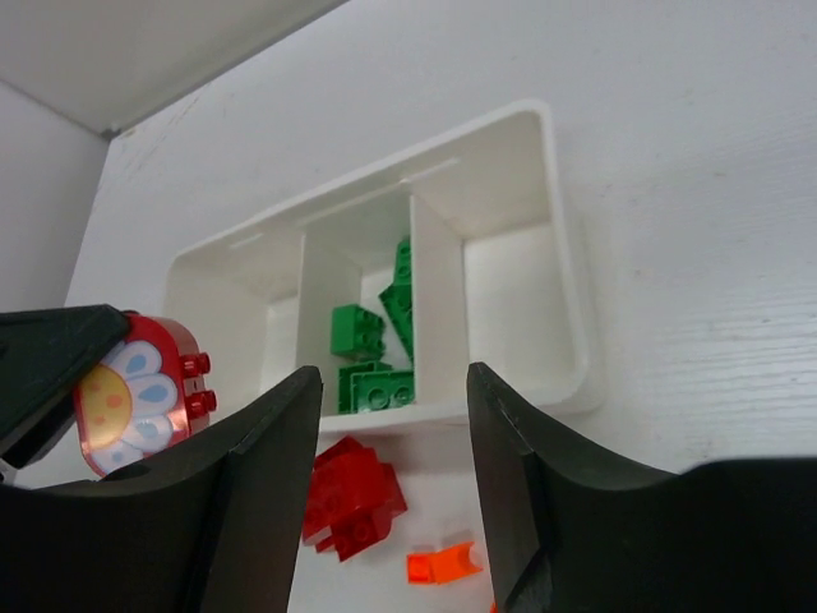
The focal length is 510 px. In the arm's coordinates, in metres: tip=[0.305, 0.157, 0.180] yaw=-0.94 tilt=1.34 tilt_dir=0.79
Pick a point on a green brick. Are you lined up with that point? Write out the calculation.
Green brick: pixel (359, 328)
Spot straight below the gripper: (566, 446)
Error right in the picture ≈ -0.113 m
Error up in the picture ≈ 0.081 m
Picture right, in the arm's axes = (cos(yaw), sin(yaw)) = (cos(-0.94), sin(-0.94)) = (0.590, -0.808)
Picture up, in the arm's axes = (-sin(yaw), cos(yaw)) = (0.808, 0.590)
Move = error right * picture right + error up * picture up = -0.113 * (0.590, -0.808) + 0.081 * (0.808, 0.590) = (-0.001, 0.139) m
Target = tip + move = (0.305, 0.157) + (-0.001, 0.139) = (0.304, 0.296) m
Length of the move = sqrt((-0.001)^2 + 0.139^2) = 0.139 m
Lined up (within 0.02 m)? 0.139 >= 0.02, so no
